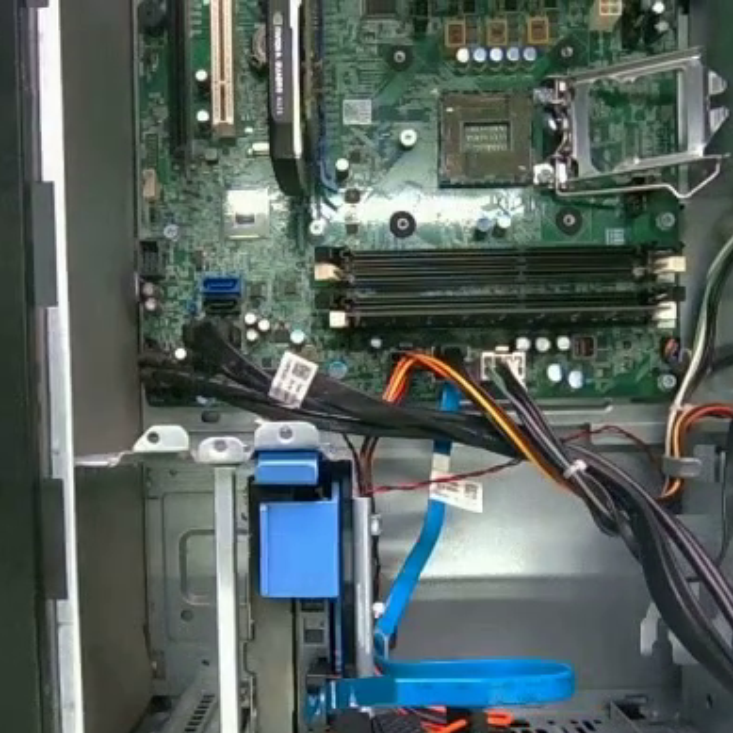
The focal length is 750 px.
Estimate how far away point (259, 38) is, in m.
0.33
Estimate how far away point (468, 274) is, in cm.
33.1
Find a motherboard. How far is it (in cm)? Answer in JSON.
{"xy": [479, 151], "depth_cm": 33.3}
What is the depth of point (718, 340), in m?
0.34
